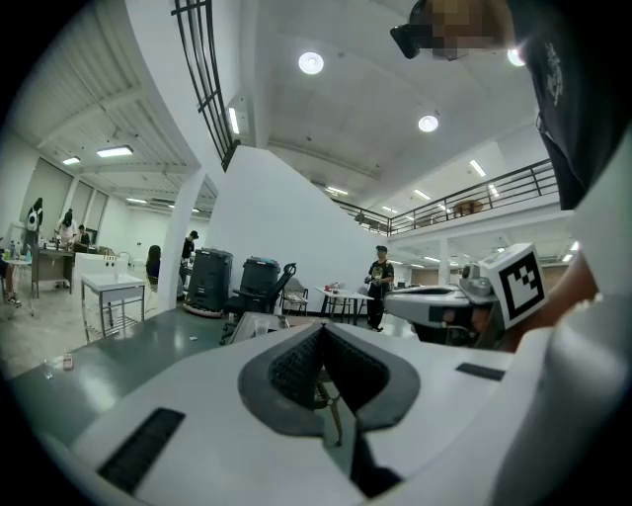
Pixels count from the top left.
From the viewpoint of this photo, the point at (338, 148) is 5.4 metres away.
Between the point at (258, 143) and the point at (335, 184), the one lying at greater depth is the point at (335, 184).
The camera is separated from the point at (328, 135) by 4.9 metres.
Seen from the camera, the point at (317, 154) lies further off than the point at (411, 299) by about 5.6 metres.
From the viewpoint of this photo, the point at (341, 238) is 3.5 metres away.
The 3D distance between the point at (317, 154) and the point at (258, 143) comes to 2.6 metres.
